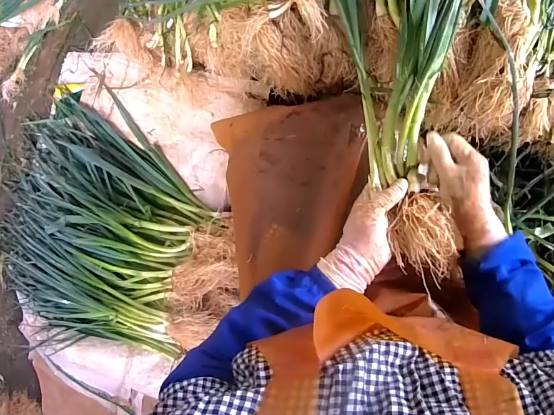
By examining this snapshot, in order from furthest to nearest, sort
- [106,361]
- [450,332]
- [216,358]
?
[106,361], [216,358], [450,332]

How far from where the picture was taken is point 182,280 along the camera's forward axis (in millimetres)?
793

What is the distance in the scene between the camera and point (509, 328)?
0.382 m

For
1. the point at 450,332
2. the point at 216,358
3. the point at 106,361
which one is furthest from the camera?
the point at 106,361

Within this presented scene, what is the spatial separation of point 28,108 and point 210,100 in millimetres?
798

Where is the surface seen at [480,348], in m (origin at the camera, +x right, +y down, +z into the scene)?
(0.181, 0.136, 0.302)

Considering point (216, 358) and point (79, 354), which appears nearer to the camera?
point (216, 358)

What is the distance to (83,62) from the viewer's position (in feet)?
3.508

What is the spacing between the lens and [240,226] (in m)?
0.591

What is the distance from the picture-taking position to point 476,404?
0.779 feet

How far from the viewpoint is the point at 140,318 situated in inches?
31.84

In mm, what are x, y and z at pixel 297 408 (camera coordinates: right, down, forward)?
(10, 147, 252)

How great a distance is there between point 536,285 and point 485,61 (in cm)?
32.1

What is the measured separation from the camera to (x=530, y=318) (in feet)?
1.191

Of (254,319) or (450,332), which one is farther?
(254,319)

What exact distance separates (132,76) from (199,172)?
1.165ft

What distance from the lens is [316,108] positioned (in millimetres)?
551

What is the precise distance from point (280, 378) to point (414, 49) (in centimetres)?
39.9

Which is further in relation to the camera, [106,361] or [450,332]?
[106,361]

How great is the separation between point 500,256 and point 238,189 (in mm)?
394

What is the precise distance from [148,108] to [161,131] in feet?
0.267

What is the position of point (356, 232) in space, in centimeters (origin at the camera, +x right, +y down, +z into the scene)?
(9.0, 2.9, 43.2)

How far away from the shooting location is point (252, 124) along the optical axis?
23.13 inches
